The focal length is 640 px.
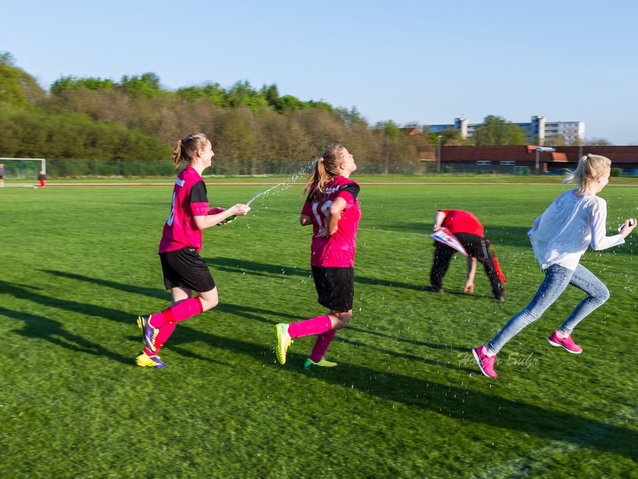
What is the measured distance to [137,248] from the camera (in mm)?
11170

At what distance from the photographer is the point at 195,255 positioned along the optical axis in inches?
184

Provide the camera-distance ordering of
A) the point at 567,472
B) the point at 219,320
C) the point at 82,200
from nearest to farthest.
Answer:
the point at 567,472
the point at 219,320
the point at 82,200

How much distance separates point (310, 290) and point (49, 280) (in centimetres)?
337

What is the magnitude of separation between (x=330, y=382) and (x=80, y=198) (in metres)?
24.2

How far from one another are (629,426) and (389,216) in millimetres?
15048

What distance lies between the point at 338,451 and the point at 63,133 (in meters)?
61.3

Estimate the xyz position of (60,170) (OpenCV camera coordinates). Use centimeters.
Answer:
(-2179, -578, 5402)

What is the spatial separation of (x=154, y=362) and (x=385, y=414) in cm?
184

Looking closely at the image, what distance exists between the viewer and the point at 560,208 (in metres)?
4.65

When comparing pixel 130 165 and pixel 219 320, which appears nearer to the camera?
pixel 219 320

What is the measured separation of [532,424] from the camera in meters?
3.85

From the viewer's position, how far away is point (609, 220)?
1814 centimetres

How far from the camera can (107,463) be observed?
330 cm

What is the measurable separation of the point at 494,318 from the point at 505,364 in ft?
5.15

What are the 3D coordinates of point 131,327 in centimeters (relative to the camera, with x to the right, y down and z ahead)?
(-174, 82, 598)

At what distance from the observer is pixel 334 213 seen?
13.9 feet

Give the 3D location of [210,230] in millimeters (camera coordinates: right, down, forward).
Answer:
(-2395, -192, 14218)

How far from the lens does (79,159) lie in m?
58.9

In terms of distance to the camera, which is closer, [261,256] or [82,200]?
[261,256]

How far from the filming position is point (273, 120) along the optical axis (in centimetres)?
7850

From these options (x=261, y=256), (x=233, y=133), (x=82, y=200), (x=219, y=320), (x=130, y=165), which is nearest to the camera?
(x=219, y=320)

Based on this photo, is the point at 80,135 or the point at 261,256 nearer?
the point at 261,256
